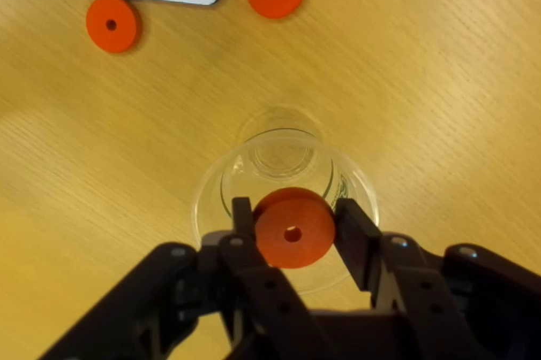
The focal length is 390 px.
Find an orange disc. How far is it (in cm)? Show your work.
Pixel: (113, 21)
Edge pixels: (92, 3), (133, 44)
Size in pixels = √((133 - 92)² + (44 - 3)²) = 58 px
True size ≈ 3.7 cm
Depth = focal length · true size / size in pixels = 390 · 3.7 / 58 = 24.9 cm
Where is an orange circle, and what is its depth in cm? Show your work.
Pixel: (292, 213)
Edge pixels: (291, 188), (298, 267)
Size in pixels = √((298 - 291)² + (267 - 188)²) = 79 px
True size ≈ 3.6 cm
Depth = focal length · true size / size in pixels = 390 · 3.6 / 79 = 17.8 cm
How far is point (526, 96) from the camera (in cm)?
26.3
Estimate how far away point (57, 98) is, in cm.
30.6
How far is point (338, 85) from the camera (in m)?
0.275
